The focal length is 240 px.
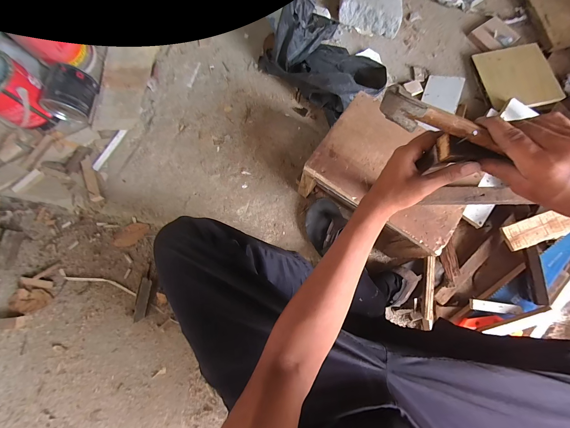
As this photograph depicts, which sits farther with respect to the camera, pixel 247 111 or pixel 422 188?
pixel 247 111

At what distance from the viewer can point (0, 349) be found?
69.1 centimetres

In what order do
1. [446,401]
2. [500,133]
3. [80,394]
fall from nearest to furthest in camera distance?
[500,133], [446,401], [80,394]

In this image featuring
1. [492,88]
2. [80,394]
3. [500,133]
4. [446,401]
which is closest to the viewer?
[500,133]

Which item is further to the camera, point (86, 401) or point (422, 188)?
point (86, 401)

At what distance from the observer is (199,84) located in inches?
30.86

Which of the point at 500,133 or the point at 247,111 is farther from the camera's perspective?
the point at 247,111

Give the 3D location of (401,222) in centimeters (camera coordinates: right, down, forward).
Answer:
(23.3, 1.7, 48.1)

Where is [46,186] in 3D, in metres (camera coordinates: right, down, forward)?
(-0.720, -0.083, 0.723)

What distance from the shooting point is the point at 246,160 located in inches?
29.03

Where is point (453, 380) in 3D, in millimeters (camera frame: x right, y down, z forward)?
(260, 255, 370)

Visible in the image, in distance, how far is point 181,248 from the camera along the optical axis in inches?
15.88

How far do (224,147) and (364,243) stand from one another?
57.1 centimetres

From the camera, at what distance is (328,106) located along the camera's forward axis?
735 mm

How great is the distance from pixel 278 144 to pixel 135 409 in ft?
2.701

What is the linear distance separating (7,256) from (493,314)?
4.427ft

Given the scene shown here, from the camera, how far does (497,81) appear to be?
2.522ft

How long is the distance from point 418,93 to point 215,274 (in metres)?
0.819

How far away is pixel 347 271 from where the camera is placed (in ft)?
1.026

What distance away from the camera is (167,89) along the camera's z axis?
776 millimetres

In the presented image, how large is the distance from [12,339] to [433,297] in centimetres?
120.3

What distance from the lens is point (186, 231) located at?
1.373ft

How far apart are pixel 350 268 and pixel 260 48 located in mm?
836
